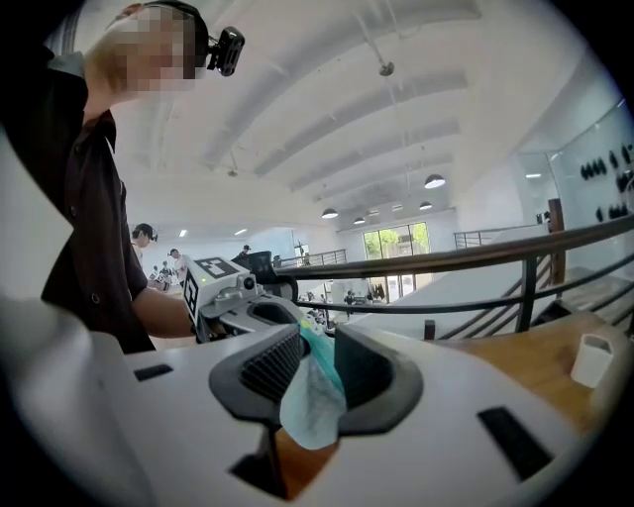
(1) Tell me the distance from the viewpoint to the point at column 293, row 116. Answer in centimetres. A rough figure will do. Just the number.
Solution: 233
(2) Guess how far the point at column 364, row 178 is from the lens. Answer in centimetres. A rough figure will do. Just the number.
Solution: 494
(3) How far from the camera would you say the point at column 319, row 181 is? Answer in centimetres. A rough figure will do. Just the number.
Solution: 498
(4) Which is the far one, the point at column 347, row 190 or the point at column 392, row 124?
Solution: point at column 347, row 190
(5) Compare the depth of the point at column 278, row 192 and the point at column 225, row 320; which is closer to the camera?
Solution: point at column 225, row 320
